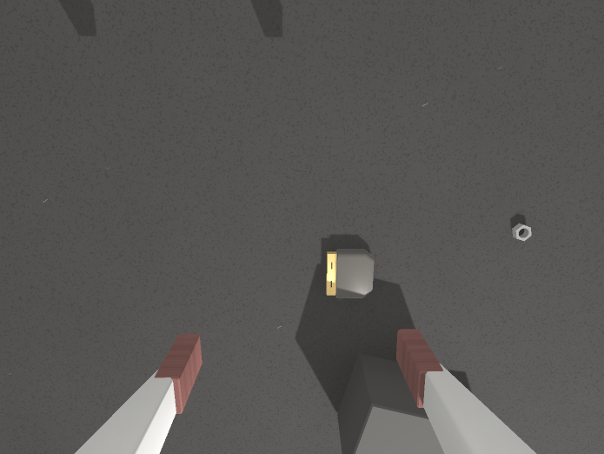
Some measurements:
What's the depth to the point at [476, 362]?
approx. 284 mm

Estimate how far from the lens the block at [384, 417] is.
approx. 231 mm

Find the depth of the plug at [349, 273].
approx. 257 mm

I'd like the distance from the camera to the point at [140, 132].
approx. 242 mm

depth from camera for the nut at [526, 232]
approx. 257 mm

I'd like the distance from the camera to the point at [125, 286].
approx. 268 mm

